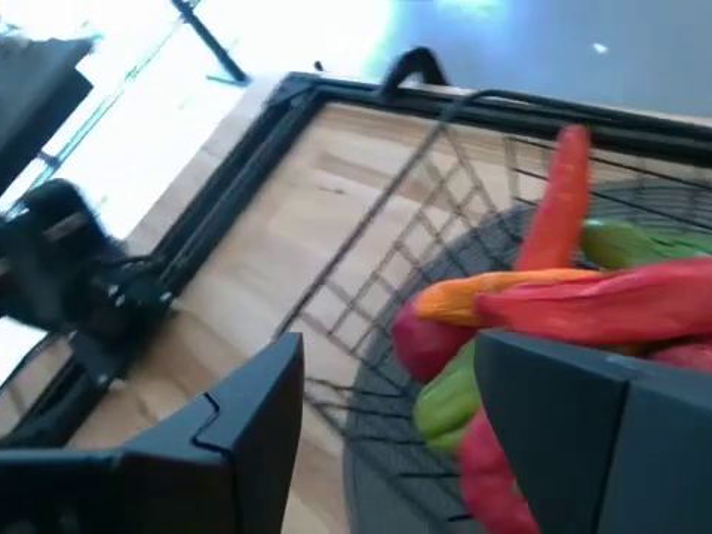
On which side, left or right, of the fingers is the long red pepper at [686, 297]?
Options: left | right

right

How far must I push the gripper forward so the fingertips line up with the long red pepper at [686, 297]?
Options: 28.5 in | 7.4 in | 3.8 in | 14.6 in

3.8 in

